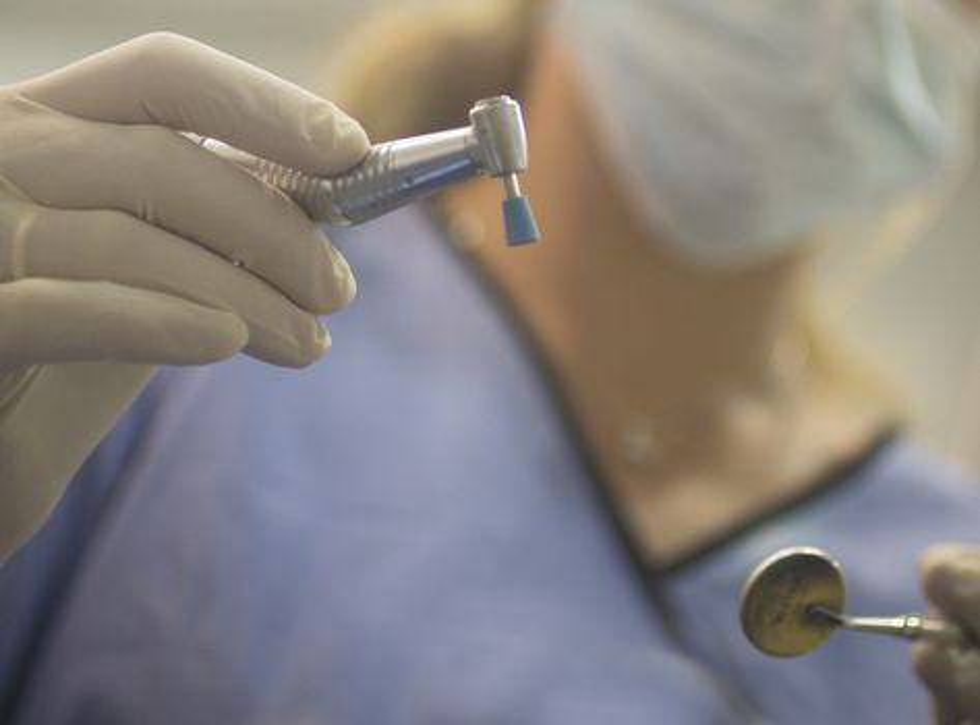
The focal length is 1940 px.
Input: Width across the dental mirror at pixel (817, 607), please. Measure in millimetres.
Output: 20 millimetres
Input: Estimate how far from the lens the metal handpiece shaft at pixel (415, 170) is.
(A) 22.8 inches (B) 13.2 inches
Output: (B)
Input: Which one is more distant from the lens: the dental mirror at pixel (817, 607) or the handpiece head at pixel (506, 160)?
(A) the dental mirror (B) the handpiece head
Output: (A)
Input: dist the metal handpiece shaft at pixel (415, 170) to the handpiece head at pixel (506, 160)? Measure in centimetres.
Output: 1.6 centimetres
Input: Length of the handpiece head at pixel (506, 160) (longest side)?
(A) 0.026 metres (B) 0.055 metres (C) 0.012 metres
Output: (A)
